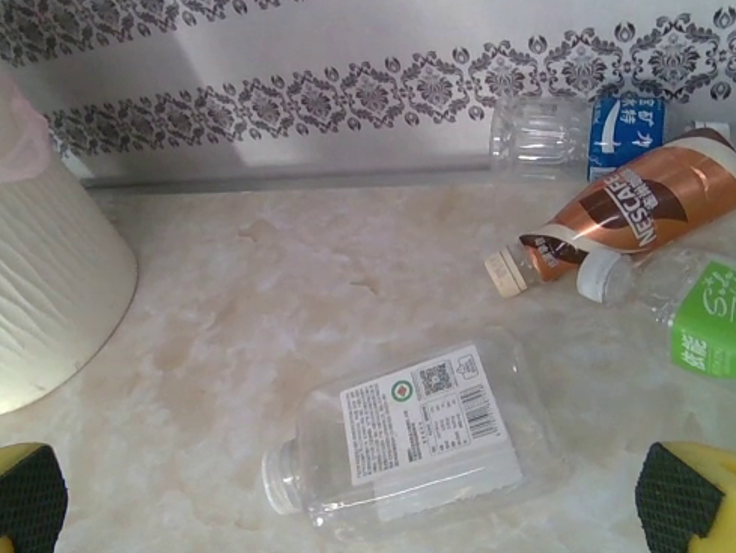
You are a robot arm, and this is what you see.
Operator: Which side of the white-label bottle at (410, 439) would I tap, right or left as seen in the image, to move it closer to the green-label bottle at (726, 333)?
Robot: left
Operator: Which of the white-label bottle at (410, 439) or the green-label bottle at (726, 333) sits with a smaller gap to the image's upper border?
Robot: the green-label bottle
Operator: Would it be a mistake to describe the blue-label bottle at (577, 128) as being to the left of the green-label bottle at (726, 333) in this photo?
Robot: no
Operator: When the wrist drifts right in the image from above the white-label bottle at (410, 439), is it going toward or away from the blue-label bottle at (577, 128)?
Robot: toward
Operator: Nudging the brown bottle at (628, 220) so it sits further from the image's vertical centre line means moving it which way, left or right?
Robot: right
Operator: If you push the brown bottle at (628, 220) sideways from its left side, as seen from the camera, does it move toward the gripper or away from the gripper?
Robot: away from the gripper
